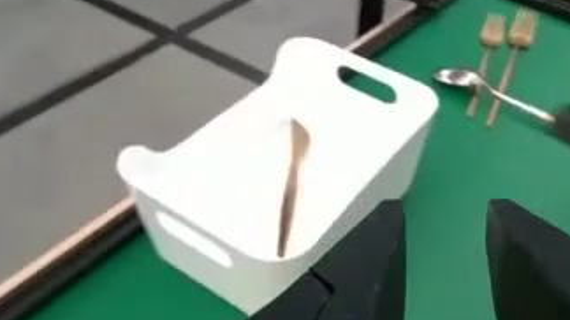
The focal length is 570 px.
Please determine how far apart pixel (423, 16) and pixel (92, 129) are. Answer in meters.
1.42 m.
Please determine how far apart pixel (412, 296) and pixel (211, 13) are. Answer in meters.
2.16 m.
Please determine how far apart pixel (278, 4) and pixel (359, 273) are. Answer in meters.
2.47 m.
Find the distance between pixel (412, 296) and the camera. Answer in meters.
0.39 m.
